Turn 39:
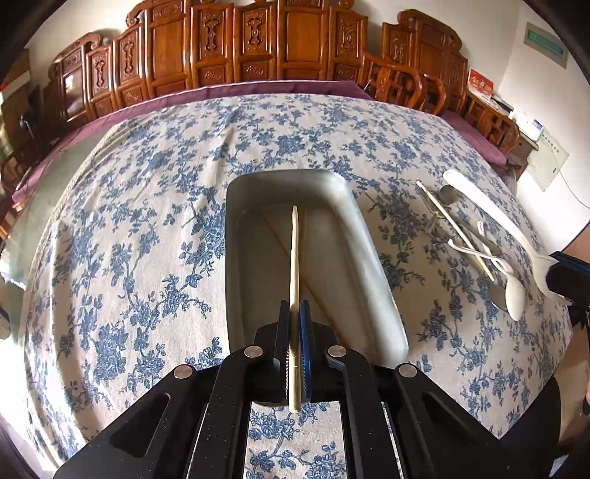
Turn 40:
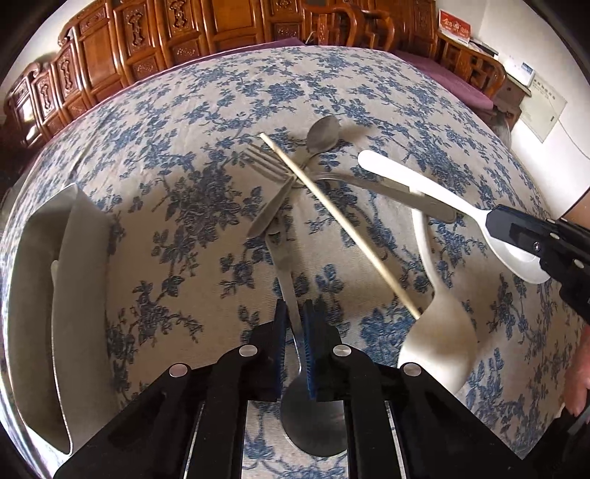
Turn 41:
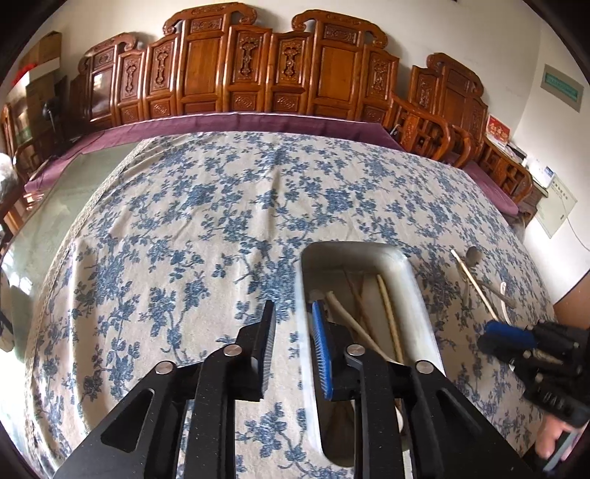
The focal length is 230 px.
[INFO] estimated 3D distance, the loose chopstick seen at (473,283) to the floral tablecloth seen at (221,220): 41 centimetres
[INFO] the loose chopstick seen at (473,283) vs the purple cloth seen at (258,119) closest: the loose chopstick
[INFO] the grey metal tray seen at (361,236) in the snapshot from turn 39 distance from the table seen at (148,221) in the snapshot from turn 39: 26 centimetres
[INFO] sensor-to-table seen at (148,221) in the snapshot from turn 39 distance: 25 centimetres
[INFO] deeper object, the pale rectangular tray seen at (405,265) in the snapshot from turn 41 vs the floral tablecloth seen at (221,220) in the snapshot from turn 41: the floral tablecloth
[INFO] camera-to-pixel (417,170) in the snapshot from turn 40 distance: 18 centimetres
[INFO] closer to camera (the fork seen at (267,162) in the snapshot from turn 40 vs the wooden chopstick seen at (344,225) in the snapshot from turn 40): the wooden chopstick
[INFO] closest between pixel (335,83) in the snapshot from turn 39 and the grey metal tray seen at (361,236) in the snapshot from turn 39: the grey metal tray seen at (361,236) in the snapshot from turn 39
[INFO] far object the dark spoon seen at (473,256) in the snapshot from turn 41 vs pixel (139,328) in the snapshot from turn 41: the dark spoon seen at (473,256) in the snapshot from turn 41
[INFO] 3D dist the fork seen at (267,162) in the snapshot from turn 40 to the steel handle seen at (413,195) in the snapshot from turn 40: 12 centimetres
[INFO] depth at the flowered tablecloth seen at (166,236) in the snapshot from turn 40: 15 centimetres
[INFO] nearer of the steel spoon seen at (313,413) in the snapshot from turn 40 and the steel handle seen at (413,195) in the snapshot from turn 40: the steel spoon
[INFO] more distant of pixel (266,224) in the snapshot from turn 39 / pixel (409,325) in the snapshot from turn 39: pixel (266,224) in the snapshot from turn 39
